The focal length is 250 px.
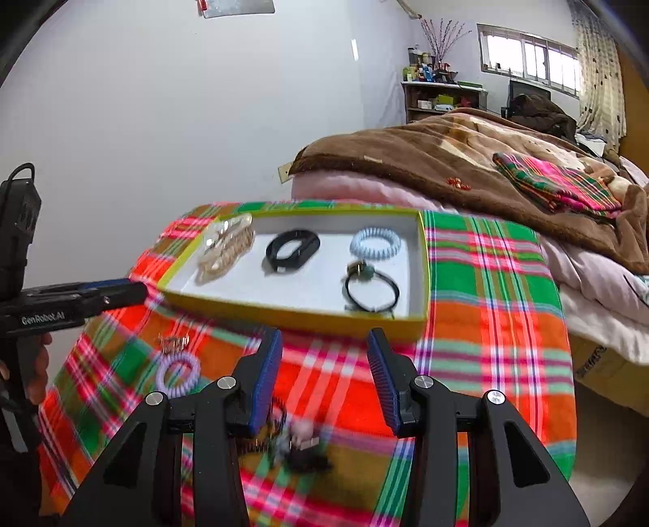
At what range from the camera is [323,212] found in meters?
0.30

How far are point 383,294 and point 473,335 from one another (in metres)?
0.09

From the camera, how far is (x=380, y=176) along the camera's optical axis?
1.459ft

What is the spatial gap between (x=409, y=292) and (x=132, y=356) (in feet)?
1.00

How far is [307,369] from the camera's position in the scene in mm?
184

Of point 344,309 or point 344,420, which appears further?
point 344,309

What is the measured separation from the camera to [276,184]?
122.5cm

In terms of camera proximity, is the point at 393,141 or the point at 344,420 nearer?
the point at 344,420

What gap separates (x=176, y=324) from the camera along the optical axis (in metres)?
0.24

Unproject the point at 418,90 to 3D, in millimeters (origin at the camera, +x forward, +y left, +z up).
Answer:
(1715, -879, 1670)

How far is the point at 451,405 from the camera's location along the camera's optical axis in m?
0.06

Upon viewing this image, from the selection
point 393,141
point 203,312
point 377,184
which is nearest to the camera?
point 203,312

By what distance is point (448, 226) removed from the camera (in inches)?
11.15

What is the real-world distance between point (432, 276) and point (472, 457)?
0.19m

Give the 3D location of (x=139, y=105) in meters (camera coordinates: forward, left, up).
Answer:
(0.561, 0.663, 0.607)

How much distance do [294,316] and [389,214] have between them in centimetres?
16.4

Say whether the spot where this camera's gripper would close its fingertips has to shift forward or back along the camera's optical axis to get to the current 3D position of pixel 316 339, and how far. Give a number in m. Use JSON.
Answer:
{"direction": "forward", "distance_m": 0.074}

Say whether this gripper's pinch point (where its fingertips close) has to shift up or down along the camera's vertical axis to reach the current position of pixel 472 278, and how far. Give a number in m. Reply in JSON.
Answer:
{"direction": "up", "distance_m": 0.031}

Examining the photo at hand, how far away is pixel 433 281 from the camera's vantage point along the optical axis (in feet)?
0.74

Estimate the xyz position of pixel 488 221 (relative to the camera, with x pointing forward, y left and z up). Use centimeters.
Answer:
(28.2, -22.7, 7.1)

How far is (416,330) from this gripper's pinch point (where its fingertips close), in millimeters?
80

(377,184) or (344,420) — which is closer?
(344,420)

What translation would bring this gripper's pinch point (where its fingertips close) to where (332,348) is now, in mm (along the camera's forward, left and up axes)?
(66, -7, -25)

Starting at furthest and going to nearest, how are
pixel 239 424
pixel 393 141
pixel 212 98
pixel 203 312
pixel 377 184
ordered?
1. pixel 212 98
2. pixel 393 141
3. pixel 377 184
4. pixel 203 312
5. pixel 239 424

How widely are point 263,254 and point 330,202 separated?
0.14 metres

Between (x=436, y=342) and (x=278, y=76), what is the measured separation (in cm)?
130.5

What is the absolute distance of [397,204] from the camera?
1.411 ft
